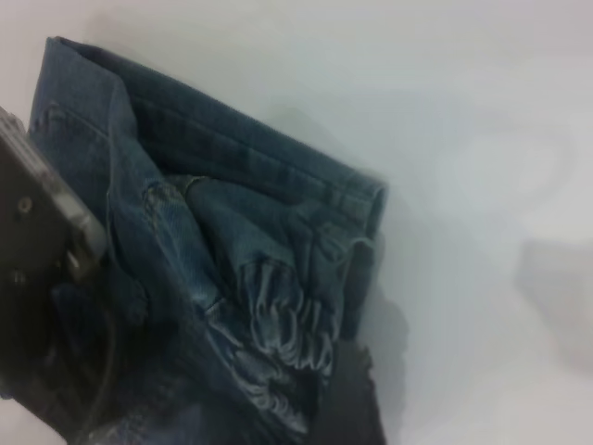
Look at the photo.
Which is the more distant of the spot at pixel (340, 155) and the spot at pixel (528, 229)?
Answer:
the spot at pixel (340, 155)
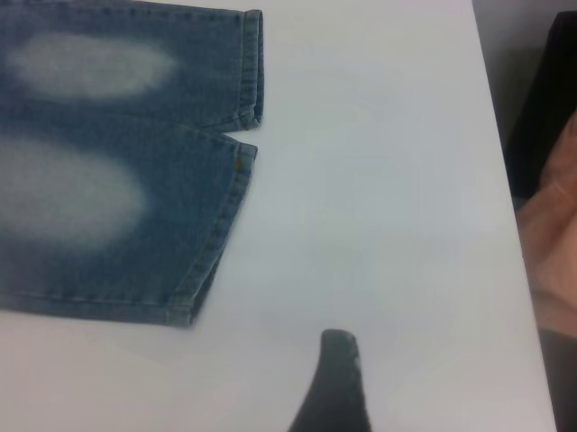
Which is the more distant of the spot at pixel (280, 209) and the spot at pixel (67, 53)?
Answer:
the spot at pixel (67, 53)
